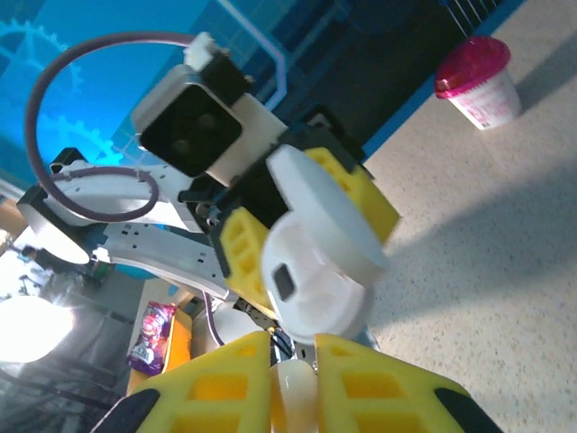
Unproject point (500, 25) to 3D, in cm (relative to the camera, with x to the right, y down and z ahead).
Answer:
(38.9, -35.8, 64.4)

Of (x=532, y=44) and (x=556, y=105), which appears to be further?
(x=532, y=44)

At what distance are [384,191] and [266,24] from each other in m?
0.373

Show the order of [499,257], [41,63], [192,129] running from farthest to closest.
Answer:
[41,63]
[499,257]
[192,129]

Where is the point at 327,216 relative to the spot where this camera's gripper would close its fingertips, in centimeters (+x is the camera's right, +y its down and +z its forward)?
(0.9, -3.5, 0.3)

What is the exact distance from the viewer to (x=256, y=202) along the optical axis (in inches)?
8.18

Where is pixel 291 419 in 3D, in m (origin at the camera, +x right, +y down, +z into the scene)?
(0.000, 0.044, 0.077)

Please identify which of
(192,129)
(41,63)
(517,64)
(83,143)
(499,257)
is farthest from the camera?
(83,143)

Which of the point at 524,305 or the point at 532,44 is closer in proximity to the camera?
the point at 524,305

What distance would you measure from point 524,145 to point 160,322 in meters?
0.799

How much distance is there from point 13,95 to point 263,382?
0.787 meters

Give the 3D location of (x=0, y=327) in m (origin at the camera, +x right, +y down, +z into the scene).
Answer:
(-0.575, 0.212, 0.694)

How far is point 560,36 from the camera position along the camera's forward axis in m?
0.520

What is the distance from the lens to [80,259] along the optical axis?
43.6 centimetres

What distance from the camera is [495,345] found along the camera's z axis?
35.4 cm

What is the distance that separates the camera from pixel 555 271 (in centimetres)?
35.0

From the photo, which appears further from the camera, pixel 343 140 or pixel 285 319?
pixel 343 140

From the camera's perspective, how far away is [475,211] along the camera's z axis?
1.514 feet

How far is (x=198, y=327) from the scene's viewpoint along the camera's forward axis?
0.861 m

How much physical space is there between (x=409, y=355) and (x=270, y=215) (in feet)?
0.994

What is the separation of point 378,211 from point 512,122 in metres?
0.465

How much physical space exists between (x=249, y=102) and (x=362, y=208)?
96 mm

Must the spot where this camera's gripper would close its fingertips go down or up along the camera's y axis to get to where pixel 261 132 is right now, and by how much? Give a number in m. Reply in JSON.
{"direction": "up", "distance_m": 0.086}

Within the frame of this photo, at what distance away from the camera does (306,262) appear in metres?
0.133

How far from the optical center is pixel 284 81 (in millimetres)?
696

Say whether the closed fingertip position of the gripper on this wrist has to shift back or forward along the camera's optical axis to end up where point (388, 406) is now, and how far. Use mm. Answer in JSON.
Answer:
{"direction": "back", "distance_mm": 35}

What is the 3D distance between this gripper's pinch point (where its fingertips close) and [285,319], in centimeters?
3.6
